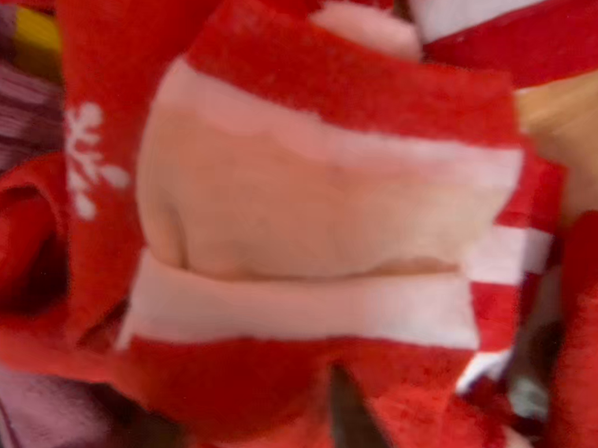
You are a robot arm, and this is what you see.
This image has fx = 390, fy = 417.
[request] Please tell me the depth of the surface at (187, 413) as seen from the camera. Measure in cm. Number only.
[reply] 8
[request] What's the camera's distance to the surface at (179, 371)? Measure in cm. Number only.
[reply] 7
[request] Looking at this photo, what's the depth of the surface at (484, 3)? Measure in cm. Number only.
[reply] 10
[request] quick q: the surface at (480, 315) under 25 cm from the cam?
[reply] Yes.
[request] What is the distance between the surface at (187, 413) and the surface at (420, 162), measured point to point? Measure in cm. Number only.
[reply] 6
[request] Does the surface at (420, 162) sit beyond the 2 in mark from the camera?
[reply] Yes.
